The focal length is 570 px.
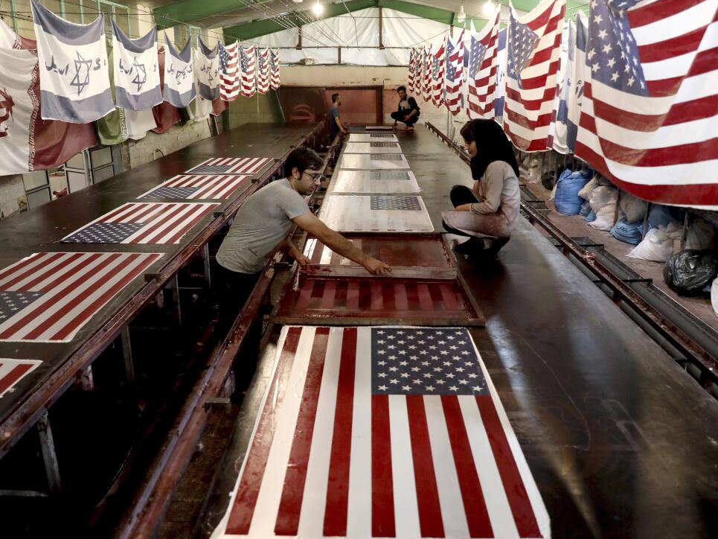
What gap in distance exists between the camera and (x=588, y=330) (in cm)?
353

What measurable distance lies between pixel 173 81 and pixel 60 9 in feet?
8.10

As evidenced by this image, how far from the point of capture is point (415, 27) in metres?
23.0

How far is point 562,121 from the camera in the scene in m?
10.4

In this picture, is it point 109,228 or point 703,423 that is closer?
point 703,423

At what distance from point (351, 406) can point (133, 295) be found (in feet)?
8.12

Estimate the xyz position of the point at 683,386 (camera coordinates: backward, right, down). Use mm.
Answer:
(-2826, 1602, 578)

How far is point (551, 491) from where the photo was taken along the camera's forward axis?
2.08 meters

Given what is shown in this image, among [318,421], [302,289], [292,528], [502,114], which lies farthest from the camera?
[502,114]

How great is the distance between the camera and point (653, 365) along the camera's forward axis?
305 cm

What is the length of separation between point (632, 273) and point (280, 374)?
491 cm

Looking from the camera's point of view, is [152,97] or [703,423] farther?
[152,97]

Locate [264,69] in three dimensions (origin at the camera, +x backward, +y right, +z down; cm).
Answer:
(-1780, -293, -620)

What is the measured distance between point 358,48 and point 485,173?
20.1 metres

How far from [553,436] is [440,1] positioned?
19.1 meters

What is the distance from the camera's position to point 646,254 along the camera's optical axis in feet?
24.5

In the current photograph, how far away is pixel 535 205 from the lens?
1045 cm

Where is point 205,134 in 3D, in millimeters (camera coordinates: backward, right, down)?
(-18748, -5001, -4409)

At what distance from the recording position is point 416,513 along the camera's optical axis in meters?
1.97

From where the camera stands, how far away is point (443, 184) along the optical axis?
333 inches

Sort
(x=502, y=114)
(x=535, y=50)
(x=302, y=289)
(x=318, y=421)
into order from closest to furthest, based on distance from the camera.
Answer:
(x=318, y=421)
(x=302, y=289)
(x=535, y=50)
(x=502, y=114)

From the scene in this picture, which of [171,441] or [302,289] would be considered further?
[302,289]

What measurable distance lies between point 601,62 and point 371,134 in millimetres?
12370
